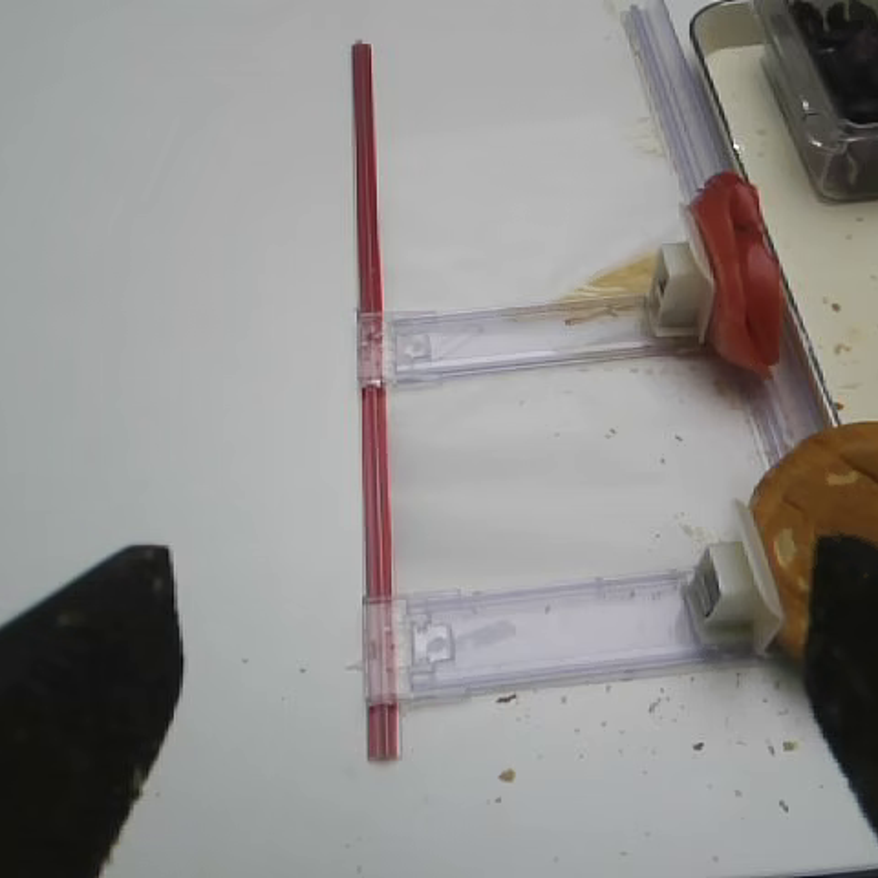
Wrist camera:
> how much left or right till im lined up with the tray at [871, 266]
[centimetres]
Right: 18.2 cm
> What's the approach-axis offset to the tray at [871, 266] from the fingertips in centimetres?
31.2 cm
